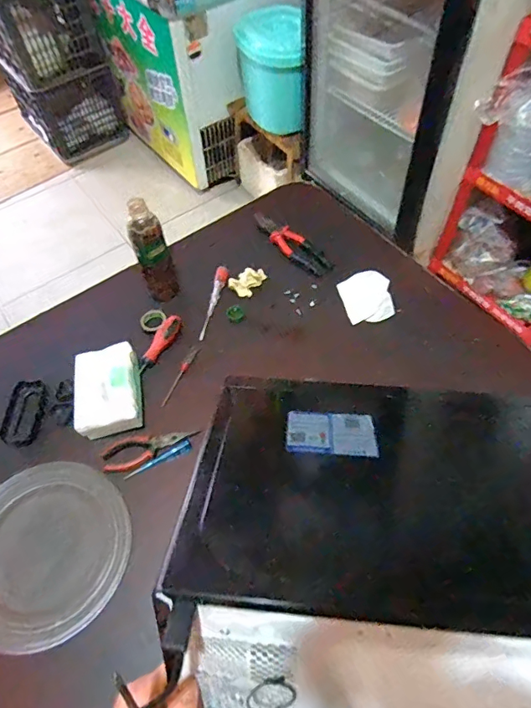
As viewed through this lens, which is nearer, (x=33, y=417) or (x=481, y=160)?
(x=33, y=417)

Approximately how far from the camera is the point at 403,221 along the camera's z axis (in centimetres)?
159.1

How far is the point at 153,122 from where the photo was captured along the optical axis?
2.259m

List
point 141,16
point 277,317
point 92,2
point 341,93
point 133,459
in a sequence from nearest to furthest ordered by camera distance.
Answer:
point 133,459
point 277,317
point 341,93
point 141,16
point 92,2

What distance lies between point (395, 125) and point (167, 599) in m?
1.487

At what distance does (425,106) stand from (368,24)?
0.307 meters

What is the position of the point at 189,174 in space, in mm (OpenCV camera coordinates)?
(-364, -864, 2245)

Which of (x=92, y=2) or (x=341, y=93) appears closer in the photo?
(x=341, y=93)

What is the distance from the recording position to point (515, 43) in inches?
46.76

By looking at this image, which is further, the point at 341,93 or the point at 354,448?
the point at 341,93

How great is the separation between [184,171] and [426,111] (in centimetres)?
127.6

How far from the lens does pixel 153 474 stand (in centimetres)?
72.5

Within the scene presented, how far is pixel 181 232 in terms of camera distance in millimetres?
1978

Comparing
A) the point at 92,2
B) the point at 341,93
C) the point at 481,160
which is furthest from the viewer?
the point at 92,2

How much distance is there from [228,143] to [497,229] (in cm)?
121.8

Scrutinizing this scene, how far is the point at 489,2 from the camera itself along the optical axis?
1.054 metres

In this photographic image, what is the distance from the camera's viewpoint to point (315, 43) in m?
1.532

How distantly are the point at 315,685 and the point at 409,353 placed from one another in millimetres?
594

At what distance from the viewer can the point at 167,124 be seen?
210.8cm

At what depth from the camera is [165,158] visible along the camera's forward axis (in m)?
2.355

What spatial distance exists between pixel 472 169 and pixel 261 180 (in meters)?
0.911

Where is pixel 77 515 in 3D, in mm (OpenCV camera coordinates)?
(-280, 240, 696)

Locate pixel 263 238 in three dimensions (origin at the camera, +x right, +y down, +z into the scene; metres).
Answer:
(-0.004, -0.243, 0.984)
